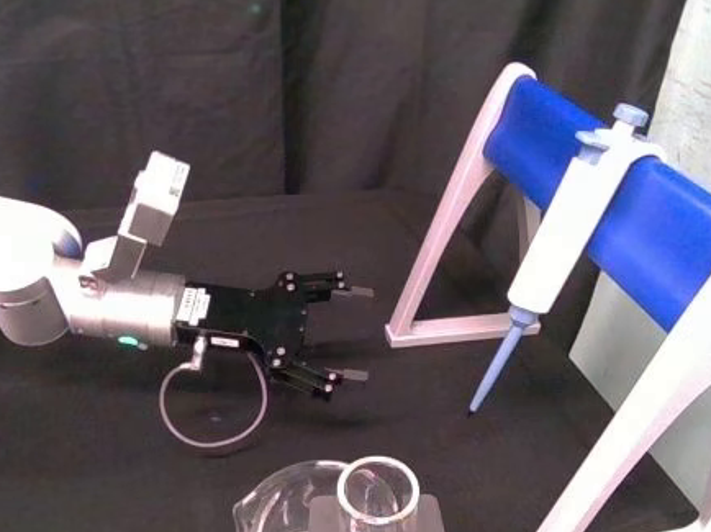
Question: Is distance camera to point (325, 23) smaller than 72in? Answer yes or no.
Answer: Yes.

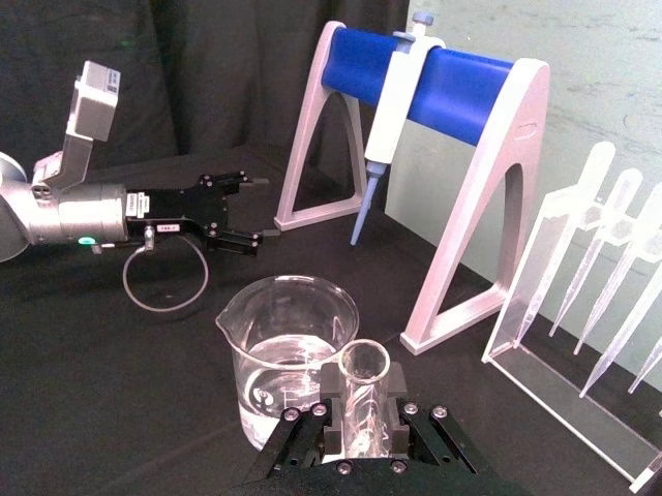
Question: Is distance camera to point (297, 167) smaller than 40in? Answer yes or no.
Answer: Yes.

